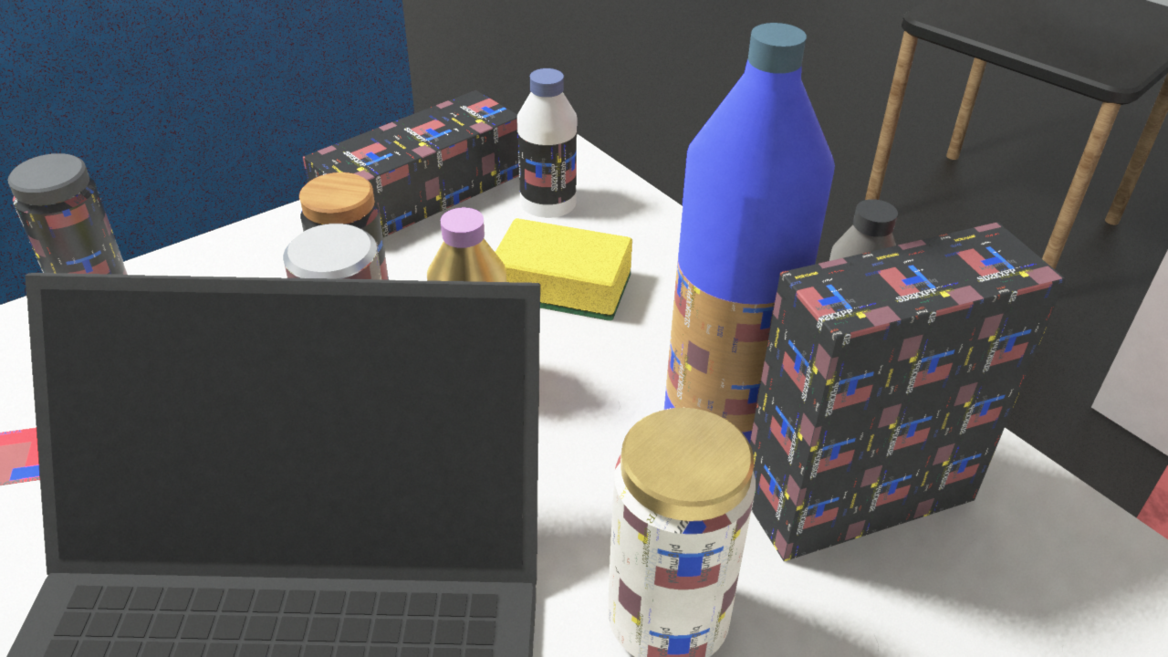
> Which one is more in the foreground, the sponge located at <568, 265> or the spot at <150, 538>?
spot at <150, 538>
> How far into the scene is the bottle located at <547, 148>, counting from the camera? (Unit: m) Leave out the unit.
0.910
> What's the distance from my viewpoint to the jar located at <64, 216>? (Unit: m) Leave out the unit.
0.774
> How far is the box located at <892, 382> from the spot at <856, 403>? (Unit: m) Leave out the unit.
0.024
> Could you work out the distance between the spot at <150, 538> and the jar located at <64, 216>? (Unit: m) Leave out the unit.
0.293
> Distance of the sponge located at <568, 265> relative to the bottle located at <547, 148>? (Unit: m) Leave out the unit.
0.135
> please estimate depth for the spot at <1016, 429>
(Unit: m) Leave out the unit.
1.701
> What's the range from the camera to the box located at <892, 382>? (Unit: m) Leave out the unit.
0.577
